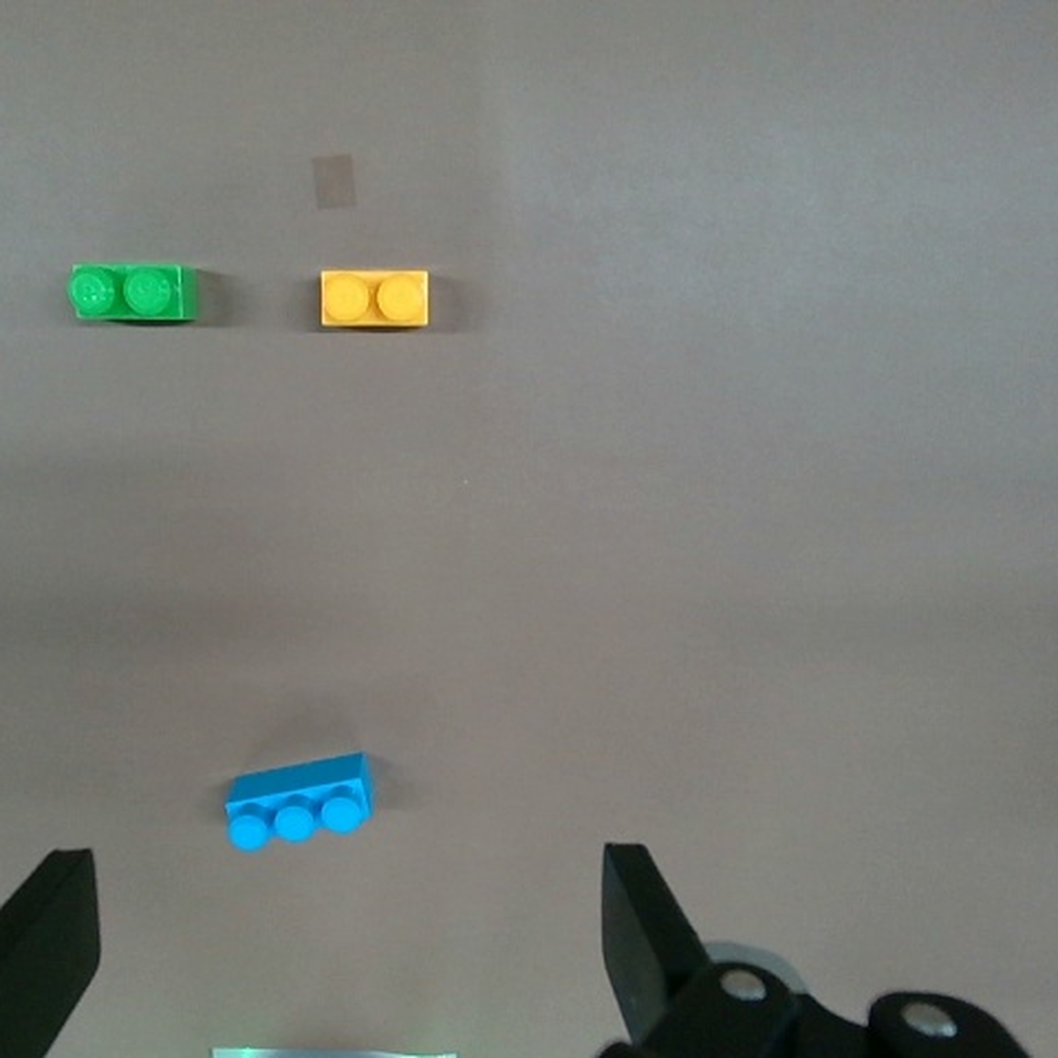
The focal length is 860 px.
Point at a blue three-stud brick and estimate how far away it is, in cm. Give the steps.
Position in the image: (298, 803)
Edges: (224, 816), (374, 789)
Span in pixels = sqrt((374 - 224)^2 + (816 - 789)^2) = 152 px
Actual span ≈ 10.1 cm
Depth = focal length * actual span / span in pixels = 860 * 10.1 / 152 = 57.1 cm
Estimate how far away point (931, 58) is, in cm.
49.9
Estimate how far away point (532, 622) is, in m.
0.58
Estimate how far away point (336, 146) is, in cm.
51.0
